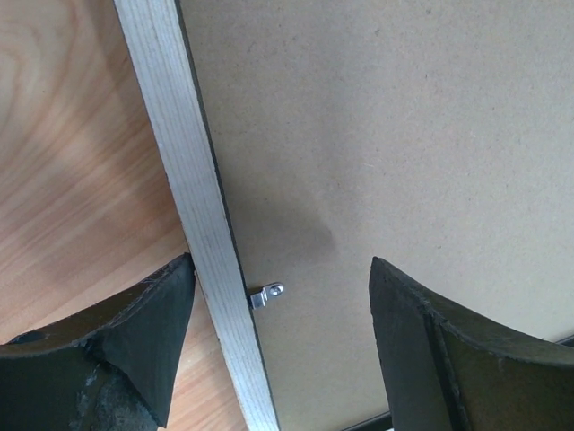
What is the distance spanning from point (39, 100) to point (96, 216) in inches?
1.67

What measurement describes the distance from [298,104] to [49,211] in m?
0.096

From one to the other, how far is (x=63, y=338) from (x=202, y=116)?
0.079 metres

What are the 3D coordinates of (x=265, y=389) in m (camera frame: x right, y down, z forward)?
(-0.010, 0.082, 0.182)

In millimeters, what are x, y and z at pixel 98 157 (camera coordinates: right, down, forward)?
(-64, -20, 131)

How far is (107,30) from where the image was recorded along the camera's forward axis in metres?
0.116

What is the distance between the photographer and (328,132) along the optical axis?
5.95 inches

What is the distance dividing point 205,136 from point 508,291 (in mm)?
193

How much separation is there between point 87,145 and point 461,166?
0.504 feet

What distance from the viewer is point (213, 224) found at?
0.461 feet

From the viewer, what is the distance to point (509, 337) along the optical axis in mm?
79

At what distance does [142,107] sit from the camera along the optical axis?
0.129 meters

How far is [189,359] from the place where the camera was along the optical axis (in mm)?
182

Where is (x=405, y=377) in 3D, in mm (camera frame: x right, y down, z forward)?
(32, 44, 104)

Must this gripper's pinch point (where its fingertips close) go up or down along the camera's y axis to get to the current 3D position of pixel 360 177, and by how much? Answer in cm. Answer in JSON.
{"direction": "up", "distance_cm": 3.5}

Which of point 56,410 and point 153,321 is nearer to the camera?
point 56,410

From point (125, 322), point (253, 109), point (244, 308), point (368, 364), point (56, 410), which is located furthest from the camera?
point (368, 364)

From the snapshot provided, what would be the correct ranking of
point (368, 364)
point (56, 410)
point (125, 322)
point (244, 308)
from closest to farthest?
point (56, 410), point (125, 322), point (244, 308), point (368, 364)

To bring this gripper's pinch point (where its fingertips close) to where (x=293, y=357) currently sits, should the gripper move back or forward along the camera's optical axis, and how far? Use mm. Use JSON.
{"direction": "forward", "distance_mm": 47}

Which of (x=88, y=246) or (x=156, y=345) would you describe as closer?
(x=156, y=345)

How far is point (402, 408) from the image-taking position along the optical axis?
0.107 m

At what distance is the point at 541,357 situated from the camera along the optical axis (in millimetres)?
60

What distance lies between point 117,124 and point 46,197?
0.036 meters

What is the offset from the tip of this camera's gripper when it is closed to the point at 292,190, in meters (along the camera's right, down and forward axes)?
(0.004, -0.029, 0.008)

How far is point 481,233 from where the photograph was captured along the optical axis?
0.197m

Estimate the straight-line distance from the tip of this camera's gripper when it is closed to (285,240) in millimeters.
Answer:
19

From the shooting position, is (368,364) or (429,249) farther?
(368,364)
